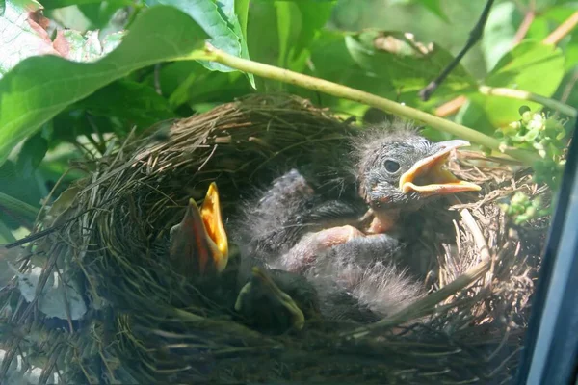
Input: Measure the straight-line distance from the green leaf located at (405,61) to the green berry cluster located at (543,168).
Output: ~6.0 centimetres
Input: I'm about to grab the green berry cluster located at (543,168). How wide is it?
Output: ~1.8 centimetres
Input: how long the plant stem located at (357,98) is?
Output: ~11.2 centimetres
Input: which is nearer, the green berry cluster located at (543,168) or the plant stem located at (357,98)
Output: the green berry cluster
